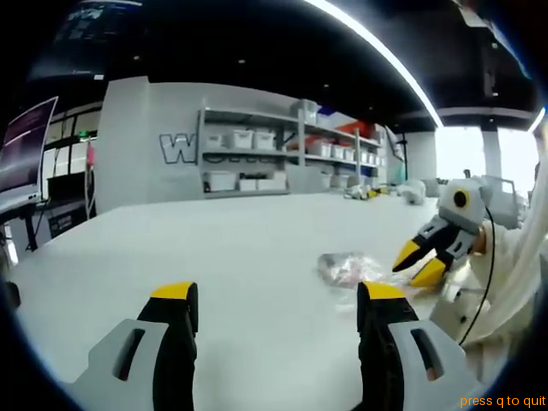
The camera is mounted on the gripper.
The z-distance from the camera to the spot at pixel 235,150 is 2.23 m.
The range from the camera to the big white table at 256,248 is 0.34 m.
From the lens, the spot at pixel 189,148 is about 2.49 m away.
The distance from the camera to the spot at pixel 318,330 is 0.13 m.
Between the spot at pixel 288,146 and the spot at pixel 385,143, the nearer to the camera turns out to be the spot at pixel 288,146.
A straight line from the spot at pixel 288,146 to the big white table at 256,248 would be 3.22 m long.
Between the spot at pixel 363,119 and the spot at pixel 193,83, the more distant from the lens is the spot at pixel 363,119.
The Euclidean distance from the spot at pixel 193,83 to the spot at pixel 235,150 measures 1.60 m.
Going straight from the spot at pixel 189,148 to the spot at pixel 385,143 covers 4.73 m.
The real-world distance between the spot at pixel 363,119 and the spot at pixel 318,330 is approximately 5.45 m.
